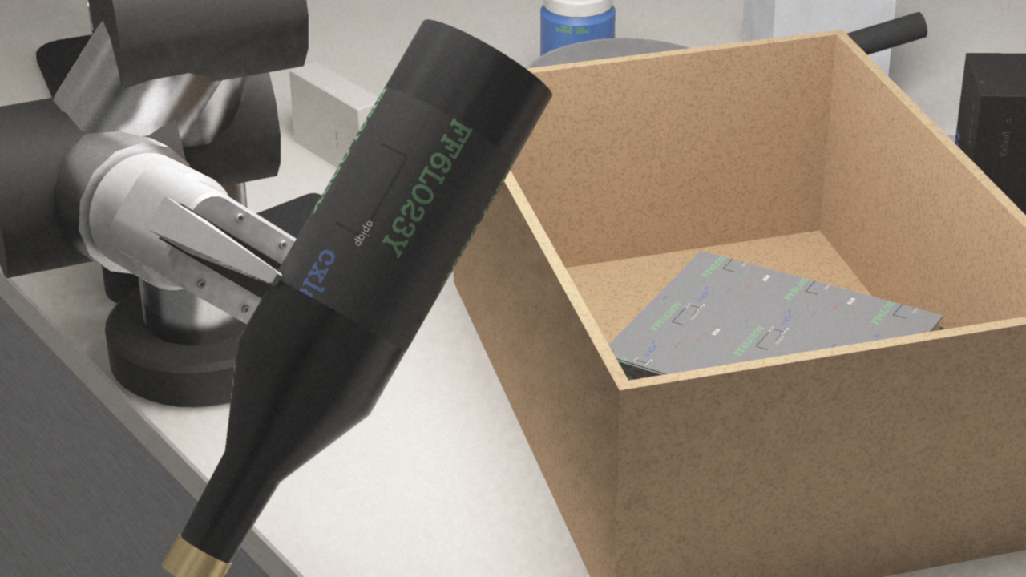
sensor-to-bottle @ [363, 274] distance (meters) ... 0.95
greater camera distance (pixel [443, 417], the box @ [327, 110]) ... box @ [327, 110]
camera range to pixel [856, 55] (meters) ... 1.42
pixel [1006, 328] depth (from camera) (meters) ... 1.11
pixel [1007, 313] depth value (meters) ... 1.25
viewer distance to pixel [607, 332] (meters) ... 1.42
